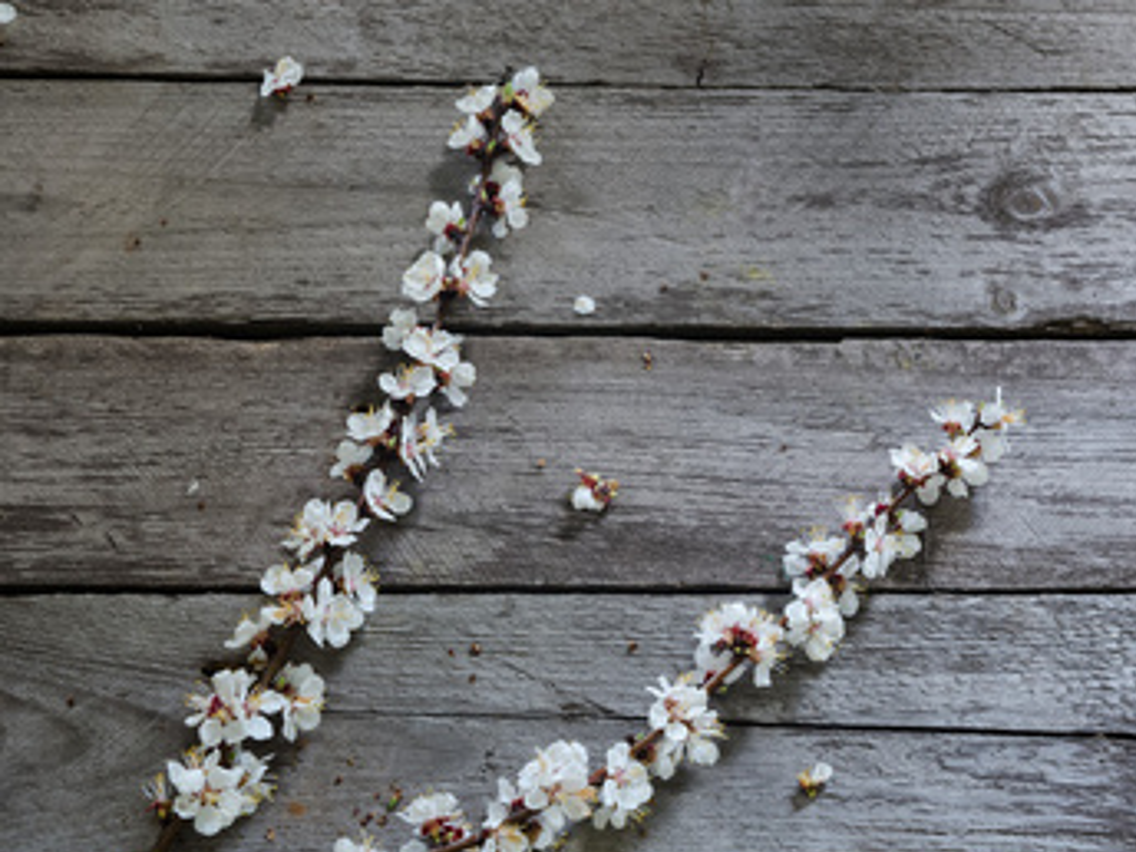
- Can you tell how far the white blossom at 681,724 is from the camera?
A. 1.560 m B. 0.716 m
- B.
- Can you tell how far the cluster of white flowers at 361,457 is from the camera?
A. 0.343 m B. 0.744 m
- B.
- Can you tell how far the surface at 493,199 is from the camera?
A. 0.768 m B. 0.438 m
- A.
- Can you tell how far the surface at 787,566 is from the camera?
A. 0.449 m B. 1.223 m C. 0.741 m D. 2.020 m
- C.
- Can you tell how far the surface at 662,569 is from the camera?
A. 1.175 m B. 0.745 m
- B.
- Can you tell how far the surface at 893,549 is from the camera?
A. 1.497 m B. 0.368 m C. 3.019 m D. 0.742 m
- D.
